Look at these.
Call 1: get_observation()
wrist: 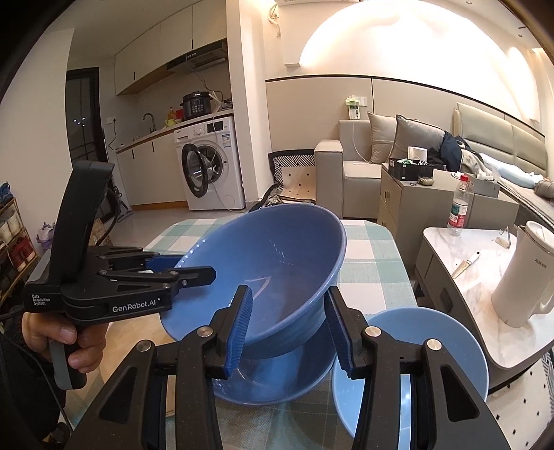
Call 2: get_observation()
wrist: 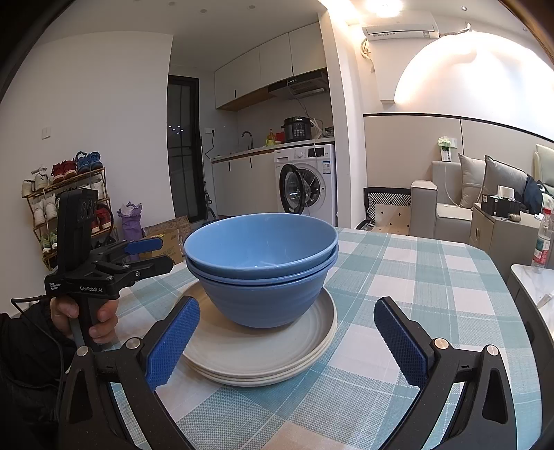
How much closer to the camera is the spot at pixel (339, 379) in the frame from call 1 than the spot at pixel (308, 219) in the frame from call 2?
0.13 m
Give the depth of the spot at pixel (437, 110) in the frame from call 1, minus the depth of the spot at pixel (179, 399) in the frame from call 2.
1.27 m
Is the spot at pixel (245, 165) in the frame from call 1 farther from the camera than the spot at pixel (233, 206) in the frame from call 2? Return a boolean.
false
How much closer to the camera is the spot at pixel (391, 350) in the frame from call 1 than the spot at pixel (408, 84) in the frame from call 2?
1.37 m
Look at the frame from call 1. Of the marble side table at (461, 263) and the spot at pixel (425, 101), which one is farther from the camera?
the spot at pixel (425, 101)
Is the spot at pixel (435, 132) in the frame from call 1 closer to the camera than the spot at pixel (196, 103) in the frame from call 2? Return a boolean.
true
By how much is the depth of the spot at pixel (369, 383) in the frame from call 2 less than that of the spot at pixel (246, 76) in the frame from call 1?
1.14 m
